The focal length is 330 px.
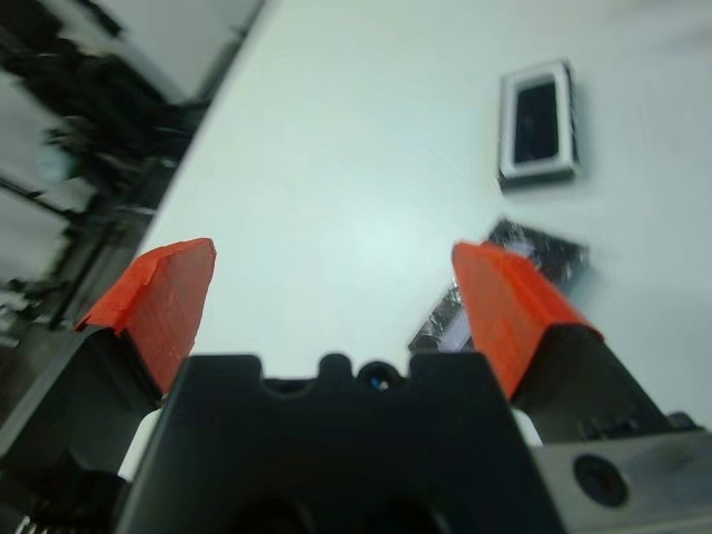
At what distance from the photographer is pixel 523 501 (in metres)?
0.04

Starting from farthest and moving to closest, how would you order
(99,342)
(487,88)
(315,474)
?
(487,88) > (99,342) > (315,474)

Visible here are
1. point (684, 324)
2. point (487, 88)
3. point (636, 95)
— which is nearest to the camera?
point (684, 324)

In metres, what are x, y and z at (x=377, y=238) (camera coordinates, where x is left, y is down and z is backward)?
(-0.035, -0.036, -0.285)

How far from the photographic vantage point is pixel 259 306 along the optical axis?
1.061ft

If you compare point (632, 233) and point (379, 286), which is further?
point (379, 286)

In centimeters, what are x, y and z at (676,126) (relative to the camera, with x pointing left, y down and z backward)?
(-21.6, -9.8, -20.4)

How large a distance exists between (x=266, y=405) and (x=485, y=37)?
0.39m

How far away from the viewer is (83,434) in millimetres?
67

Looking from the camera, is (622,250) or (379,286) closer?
(622,250)

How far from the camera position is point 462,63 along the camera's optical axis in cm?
31.3

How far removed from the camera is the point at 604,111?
9.08 inches

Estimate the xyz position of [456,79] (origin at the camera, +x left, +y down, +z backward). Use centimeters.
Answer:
(-11.1, -18.6, -30.9)

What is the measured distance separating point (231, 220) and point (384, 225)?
20.2 cm

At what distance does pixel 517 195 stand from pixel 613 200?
0.06m

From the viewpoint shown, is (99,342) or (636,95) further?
(636,95)

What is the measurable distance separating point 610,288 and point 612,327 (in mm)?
23

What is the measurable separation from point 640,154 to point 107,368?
297 millimetres

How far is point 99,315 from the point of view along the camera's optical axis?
76 mm

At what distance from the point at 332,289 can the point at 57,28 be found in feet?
3.99

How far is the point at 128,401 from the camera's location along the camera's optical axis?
0.264 ft

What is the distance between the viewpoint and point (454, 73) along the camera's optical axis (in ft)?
1.03

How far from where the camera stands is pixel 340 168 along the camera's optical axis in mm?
340
